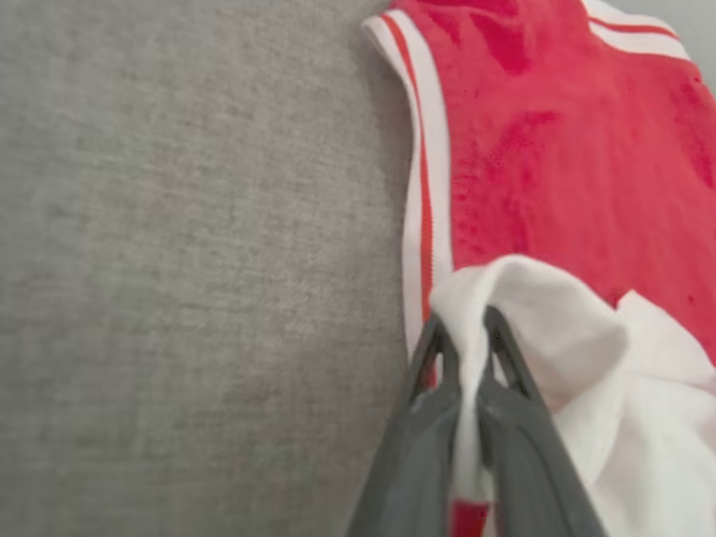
depth from camera for the surface at <387, 33>
Give it in cm.
16.4
At what distance from the camera does the surface at <545, 62> appear? Give it in cm.
19.2
What distance separates the surface at <338, 483> from the camera? Give it in cm.
12.0
